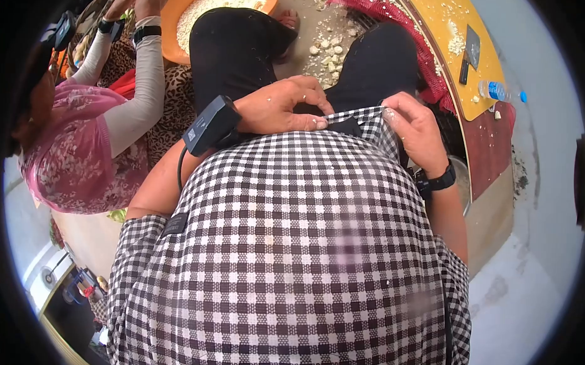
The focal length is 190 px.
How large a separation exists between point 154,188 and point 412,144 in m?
0.359

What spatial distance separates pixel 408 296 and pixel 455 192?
1210 mm

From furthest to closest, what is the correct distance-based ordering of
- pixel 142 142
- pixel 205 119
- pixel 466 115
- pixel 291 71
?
pixel 291 71
pixel 466 115
pixel 142 142
pixel 205 119

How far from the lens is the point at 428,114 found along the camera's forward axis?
19.7cm

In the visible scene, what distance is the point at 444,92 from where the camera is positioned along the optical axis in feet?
1.446

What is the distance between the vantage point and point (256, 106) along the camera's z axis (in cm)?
21.3

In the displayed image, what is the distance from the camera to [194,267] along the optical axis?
117 mm

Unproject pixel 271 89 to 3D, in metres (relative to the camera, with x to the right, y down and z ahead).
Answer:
(-0.026, -0.116, 0.218)

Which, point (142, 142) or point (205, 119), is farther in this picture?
point (142, 142)

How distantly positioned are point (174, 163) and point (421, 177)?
1.130 ft

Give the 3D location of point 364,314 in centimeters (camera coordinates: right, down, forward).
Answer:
(4.9, 9.1, 10.1)

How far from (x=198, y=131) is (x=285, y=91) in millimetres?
114

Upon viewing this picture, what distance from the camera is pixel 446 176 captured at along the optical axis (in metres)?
0.205

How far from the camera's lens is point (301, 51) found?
0.649 metres

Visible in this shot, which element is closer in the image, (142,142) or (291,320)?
(291,320)

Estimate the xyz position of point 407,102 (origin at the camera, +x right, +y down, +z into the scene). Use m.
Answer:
(0.158, -0.111, 0.211)

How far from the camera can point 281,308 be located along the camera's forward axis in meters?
0.101

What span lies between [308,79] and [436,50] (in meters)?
0.528

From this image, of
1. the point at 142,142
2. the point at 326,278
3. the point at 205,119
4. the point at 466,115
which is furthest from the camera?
the point at 466,115

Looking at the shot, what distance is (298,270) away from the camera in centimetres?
12.1

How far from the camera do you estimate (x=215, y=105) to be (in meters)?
0.167

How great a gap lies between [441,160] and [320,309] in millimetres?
239

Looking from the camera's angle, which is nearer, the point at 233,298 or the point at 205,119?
the point at 233,298
